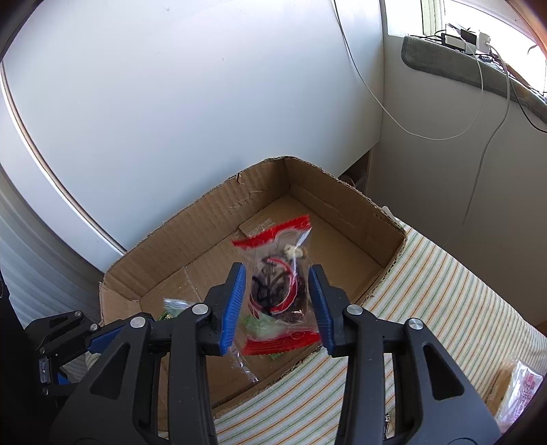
(1) Is the surface at (199, 332) nearer to the camera than the open brown cardboard box at (212, 219), or the other way round?
A: the open brown cardboard box at (212, 219)
B: the surface at (199, 332)
Solution: B
(2) Is the surface at (180, 137) nearer to the camera than the surface at (265, 201), or the other way round?
A: the surface at (180, 137)
B: the surface at (265, 201)
Solution: A
(3) Is the surface at (214, 180) nearer to the camera than the surface at (373, 193), or the other way round?
A: the surface at (373, 193)
B: the surface at (214, 180)
Solution: B
